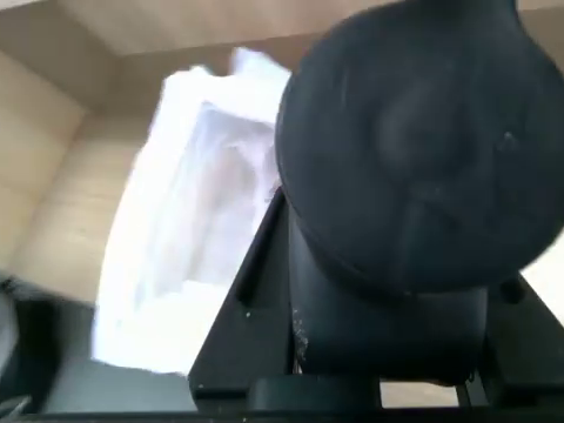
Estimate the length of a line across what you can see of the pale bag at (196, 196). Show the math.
Actual size ≈ 33.8 cm
Edge pixels: (133, 367), (250, 52)
Apparent size = sqrt((250 - 133)^2 + (367 - 52)^2) = 336 px
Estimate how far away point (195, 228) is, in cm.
50.8
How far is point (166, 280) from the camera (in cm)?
46.3
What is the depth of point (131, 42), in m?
0.711
